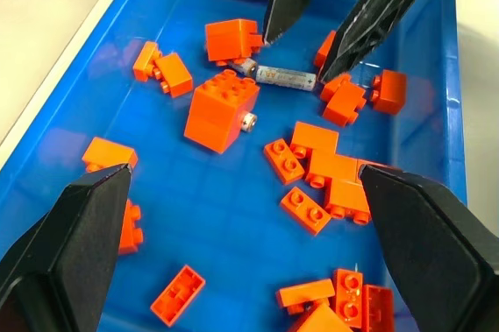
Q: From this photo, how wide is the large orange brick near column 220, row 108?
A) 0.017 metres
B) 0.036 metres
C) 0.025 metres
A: B)
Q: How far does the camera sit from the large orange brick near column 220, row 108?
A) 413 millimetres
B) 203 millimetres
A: B)
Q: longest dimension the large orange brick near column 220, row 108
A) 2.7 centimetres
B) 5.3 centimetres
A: B)
